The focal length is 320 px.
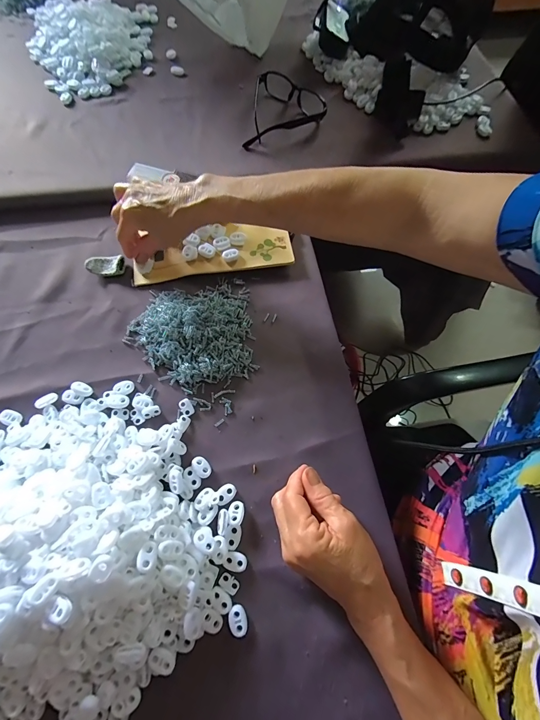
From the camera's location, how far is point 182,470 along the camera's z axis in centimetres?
31.6

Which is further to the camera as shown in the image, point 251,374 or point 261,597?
point 251,374

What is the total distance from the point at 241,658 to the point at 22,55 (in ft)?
3.169

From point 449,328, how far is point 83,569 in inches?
38.24

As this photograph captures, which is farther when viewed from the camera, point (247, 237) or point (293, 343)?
point (247, 237)

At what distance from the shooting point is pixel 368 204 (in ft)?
0.907

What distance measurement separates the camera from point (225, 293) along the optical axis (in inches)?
15.86

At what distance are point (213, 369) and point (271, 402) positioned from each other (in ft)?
0.242

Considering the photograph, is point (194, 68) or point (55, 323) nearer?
point (55, 323)

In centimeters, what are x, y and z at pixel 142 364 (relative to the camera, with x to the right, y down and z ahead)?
(-14.7, 0.6, 36.7)

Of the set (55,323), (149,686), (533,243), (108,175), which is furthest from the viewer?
(108,175)

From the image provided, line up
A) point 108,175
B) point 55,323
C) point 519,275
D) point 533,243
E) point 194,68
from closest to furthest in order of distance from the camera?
point 533,243 → point 519,275 → point 55,323 → point 108,175 → point 194,68

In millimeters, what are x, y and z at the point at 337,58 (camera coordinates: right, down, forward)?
(119, -531, 561)

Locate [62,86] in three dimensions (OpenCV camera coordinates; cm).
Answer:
(-35.0, -46.2, 53.7)

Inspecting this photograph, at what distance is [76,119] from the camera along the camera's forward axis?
0.511 metres

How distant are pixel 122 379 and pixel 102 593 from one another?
200 mm

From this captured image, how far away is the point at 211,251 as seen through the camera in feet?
1.347

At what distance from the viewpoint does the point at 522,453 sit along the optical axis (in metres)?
0.234

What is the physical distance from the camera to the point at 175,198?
0.336 m

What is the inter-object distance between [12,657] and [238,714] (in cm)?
18.0

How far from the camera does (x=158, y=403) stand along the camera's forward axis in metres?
0.352

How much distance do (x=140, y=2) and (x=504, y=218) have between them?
34.19 inches

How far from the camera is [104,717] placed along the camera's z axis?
0.253 meters
